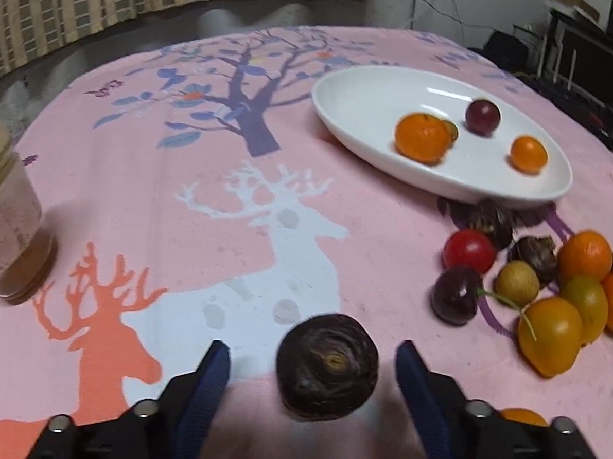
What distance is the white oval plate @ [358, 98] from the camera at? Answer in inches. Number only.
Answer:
11.7
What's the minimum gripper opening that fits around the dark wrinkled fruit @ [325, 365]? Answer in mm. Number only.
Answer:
42
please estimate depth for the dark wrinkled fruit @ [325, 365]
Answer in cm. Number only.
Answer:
11.9
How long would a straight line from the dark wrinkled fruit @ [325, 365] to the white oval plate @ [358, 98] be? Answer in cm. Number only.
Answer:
28.2
